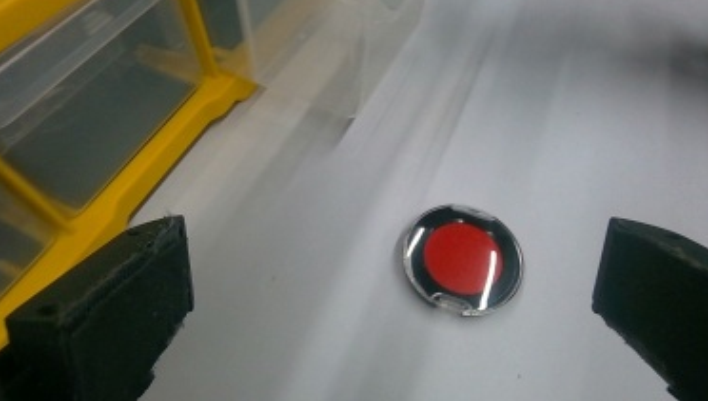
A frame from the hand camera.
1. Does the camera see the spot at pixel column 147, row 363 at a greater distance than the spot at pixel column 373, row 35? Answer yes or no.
No
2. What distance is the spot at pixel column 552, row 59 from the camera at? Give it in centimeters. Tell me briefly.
31.5 cm, roughly.
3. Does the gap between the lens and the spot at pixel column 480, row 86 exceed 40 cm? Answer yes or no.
No
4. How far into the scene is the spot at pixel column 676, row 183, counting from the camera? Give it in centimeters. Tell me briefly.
Close to 25.4 cm.
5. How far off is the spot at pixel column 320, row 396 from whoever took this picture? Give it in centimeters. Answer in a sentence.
The camera is 18.5 cm from the spot at pixel column 320, row 396.
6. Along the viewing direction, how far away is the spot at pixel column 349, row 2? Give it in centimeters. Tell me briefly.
About 18.3 cm from the camera.
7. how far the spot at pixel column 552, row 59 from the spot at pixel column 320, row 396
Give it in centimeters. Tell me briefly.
Best guess: 28.9 cm.
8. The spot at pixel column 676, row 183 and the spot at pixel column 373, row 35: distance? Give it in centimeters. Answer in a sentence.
It's about 20.9 cm.
